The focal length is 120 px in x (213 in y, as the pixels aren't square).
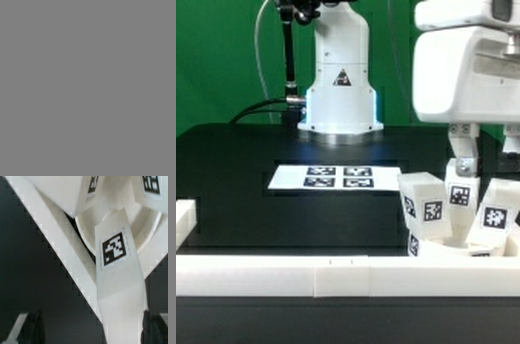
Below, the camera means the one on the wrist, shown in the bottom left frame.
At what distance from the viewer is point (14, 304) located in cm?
23.3

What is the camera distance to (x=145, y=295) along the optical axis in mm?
88

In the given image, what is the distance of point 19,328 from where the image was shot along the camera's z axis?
7.1cm

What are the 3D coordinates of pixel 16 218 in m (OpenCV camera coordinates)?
(-0.106, -0.035, 0.185)

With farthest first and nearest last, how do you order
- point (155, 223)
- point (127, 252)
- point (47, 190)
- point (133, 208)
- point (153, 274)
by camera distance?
1. point (153, 274)
2. point (133, 208)
3. point (155, 223)
4. point (127, 252)
5. point (47, 190)

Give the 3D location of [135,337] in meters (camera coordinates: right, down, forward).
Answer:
(0.042, 0.036, 0.098)

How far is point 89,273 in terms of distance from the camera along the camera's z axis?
0.163 meters

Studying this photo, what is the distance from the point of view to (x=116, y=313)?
95mm

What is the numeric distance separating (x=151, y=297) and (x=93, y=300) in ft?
0.312

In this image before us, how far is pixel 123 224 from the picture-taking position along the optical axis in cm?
12.1

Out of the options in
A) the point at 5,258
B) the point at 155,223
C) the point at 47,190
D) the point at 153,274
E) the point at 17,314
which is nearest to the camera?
the point at 47,190

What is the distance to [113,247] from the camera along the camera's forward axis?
11.4 cm

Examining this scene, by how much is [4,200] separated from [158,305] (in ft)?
0.849

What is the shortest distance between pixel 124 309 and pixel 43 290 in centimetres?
16.2

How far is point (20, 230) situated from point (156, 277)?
0.705ft

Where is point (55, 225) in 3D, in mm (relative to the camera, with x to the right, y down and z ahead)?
(-38, -23, 148)

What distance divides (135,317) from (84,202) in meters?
0.064

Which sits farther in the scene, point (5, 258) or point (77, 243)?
point (5, 258)

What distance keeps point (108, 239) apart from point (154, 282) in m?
0.107

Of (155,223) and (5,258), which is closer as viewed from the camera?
(155,223)

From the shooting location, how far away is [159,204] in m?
0.091

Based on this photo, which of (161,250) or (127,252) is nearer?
(127,252)

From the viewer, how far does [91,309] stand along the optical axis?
21.2 cm
